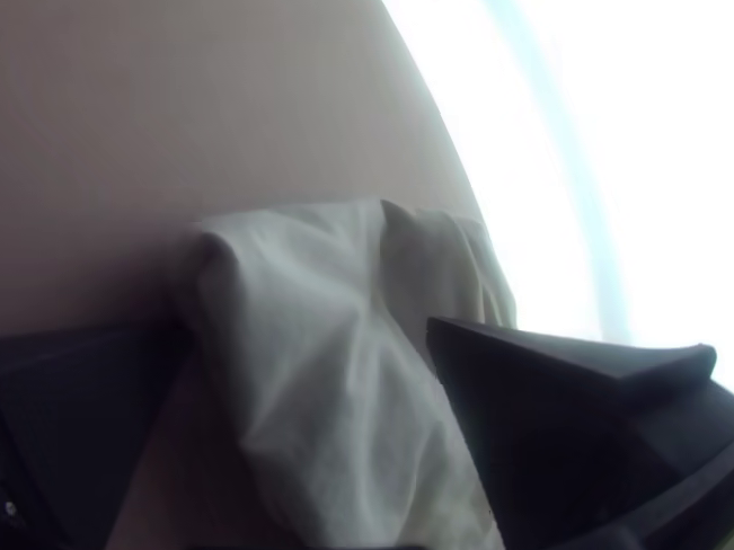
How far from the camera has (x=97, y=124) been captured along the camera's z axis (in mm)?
81

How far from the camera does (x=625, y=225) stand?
49.8cm

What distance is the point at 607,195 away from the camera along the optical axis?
0.49 meters

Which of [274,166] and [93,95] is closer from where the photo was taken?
[93,95]

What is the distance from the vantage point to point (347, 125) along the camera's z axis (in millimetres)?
197

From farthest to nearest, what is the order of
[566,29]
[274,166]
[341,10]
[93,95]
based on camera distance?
[566,29] > [341,10] > [274,166] > [93,95]

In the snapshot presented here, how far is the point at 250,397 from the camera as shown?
87 millimetres

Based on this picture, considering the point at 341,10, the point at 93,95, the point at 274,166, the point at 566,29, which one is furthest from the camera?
the point at 566,29

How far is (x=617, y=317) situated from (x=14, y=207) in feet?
2.31

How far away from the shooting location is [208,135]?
0.378ft

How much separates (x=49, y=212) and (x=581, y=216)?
61.0 centimetres

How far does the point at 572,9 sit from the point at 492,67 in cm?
16.7

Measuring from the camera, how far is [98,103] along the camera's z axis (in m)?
0.08

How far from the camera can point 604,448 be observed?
0.05 m

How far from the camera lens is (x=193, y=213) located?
0.11 meters

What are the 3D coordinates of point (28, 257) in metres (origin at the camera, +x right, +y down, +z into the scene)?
(-0.076, -0.001, 0.063)

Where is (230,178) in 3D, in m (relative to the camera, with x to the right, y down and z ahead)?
(-0.046, -0.032, 0.122)

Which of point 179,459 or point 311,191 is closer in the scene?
point 179,459

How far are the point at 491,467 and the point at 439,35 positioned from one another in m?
0.58

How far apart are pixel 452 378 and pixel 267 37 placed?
0.16 meters

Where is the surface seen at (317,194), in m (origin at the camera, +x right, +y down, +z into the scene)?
(-0.021, -0.034, 0.162)

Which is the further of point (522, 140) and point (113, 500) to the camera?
point (522, 140)

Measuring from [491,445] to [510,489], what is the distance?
0.040ft
